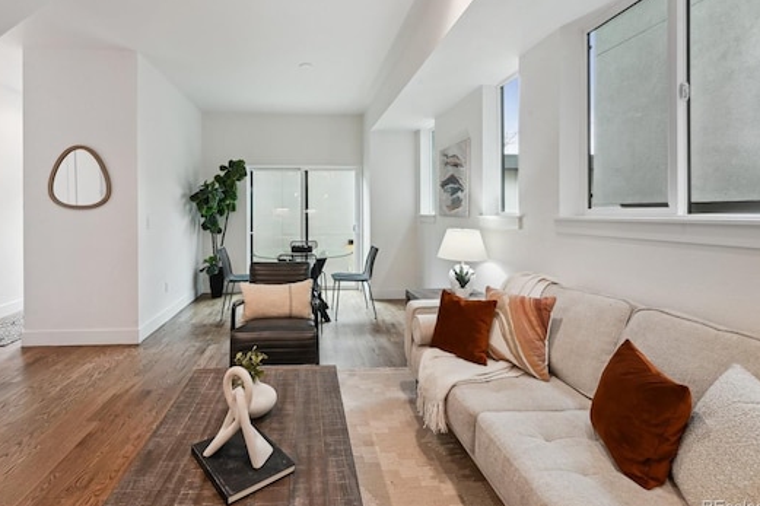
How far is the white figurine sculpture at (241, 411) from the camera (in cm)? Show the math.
Edges: (236, 365), (211, 455)
Actual size ~ 30.9 cm
Apparent size = sqrt((236 - 211)**2 + (455 - 365)**2) = 93 px
Focal length ~ 400 px
Depth = focal length * actual size / apparent size = 400 * 30.9 / 93 = 132.9 cm
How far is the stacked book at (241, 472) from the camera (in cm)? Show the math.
Edges: (207, 478), (275, 443)
Actual size ~ 24.2 cm
Apparent size = sqrt((275 - 207)**2 + (478 - 443)**2) = 76 px
Depth = focal length * actual size / apparent size = 400 * 24.2 / 76 = 127.4 cm
